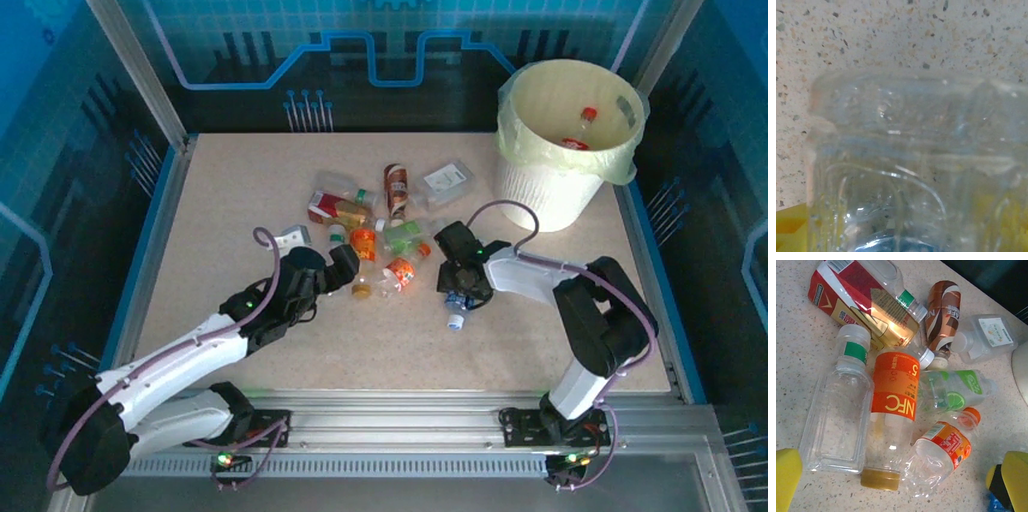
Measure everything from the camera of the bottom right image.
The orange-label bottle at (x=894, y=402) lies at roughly 218 millimeters from the camera.
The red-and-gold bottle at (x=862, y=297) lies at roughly 236 millimeters from the camera.
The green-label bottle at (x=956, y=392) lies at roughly 273 millimeters from the camera.
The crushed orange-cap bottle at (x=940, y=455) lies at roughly 226 millimeters from the camera.
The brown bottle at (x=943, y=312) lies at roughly 334 millimeters from the camera.
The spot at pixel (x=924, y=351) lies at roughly 286 millimeters from the camera.
